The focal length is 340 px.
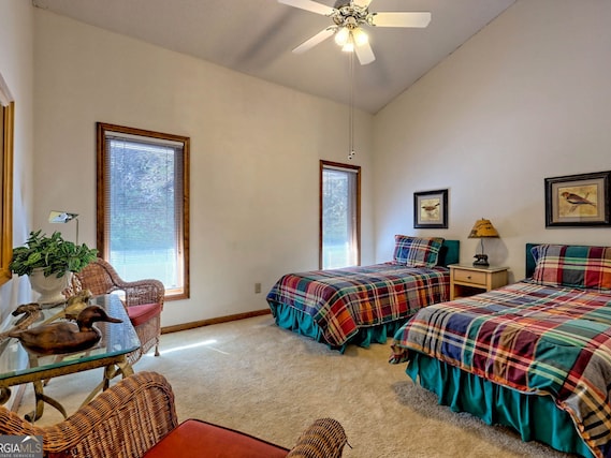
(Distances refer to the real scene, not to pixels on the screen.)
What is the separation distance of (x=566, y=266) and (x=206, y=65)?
4.28 metres

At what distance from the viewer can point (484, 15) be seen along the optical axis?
3.84 metres

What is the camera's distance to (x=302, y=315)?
3.49 m

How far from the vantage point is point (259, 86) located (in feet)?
14.1

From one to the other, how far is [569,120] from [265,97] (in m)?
3.42

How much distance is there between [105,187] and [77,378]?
67.2 inches

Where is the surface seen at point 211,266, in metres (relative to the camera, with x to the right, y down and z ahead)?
(-1.10, 0.44, 3.95)

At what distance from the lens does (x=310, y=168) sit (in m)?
4.77

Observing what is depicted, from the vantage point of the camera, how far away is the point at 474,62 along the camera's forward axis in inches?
163

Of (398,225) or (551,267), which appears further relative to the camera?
(398,225)

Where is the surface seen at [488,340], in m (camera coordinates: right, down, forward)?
(1.04, 0.64, 1.88)

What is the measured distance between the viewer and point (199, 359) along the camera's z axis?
2.94m

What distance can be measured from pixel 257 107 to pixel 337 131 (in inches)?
53.1

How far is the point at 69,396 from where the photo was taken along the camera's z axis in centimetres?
235

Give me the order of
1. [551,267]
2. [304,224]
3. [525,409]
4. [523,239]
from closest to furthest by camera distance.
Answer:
[525,409] → [551,267] → [523,239] → [304,224]

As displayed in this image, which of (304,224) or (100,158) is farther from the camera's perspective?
(304,224)

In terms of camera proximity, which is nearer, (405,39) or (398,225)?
(405,39)

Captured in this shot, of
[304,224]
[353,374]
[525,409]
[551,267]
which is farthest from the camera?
[304,224]

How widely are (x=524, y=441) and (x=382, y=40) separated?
3.95m

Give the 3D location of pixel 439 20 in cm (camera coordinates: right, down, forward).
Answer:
(152, -236, 375)

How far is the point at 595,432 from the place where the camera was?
4.75 feet

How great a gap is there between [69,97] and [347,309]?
3206 mm

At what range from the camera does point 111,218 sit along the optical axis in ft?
11.1
